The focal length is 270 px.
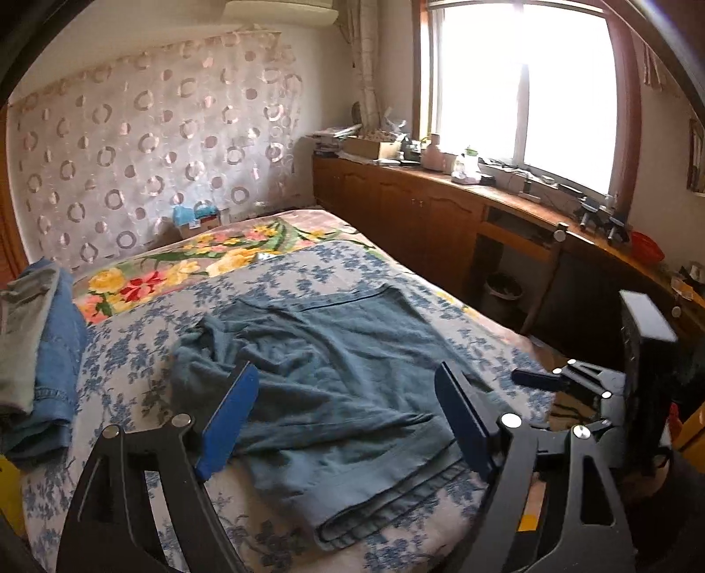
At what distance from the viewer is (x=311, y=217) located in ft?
4.413

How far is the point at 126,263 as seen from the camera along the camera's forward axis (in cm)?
93.5

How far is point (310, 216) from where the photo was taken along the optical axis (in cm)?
135.7

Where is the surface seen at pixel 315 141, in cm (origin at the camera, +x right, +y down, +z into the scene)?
(-23.5, -121.8, 187.0)

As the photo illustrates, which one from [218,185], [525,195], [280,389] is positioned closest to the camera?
[280,389]

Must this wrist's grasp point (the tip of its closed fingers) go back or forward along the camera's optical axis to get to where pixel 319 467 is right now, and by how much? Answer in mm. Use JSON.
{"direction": "forward", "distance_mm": 52}

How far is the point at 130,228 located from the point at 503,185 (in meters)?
2.309

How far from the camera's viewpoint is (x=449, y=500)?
0.158 meters

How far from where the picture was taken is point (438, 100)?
139.4 cm

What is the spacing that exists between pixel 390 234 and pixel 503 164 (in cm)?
83.9

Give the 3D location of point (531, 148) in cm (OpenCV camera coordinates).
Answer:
(103.2, -83.0, 108.3)

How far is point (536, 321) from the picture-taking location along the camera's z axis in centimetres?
79.9

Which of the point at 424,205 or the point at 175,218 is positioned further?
the point at 175,218

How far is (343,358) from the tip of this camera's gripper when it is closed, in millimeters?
147

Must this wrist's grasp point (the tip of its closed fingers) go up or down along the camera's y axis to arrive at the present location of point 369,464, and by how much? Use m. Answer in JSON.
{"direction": "down", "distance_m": 0.096}

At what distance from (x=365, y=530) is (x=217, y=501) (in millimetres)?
115

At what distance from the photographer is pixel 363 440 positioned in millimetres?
203

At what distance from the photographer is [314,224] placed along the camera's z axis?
1.276 m

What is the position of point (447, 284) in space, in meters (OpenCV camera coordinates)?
(0.564, -0.073, 1.437)

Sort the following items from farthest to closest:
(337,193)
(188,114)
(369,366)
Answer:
(337,193) → (188,114) → (369,366)

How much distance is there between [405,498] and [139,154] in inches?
78.19

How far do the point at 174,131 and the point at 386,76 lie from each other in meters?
1.501

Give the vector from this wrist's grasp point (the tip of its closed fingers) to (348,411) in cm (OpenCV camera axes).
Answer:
(0.3, 6.4, 9.4)

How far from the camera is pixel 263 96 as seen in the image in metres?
1.444

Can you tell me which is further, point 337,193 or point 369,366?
point 337,193

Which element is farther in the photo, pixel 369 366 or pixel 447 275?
pixel 447 275

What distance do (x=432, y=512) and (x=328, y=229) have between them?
46.47 inches
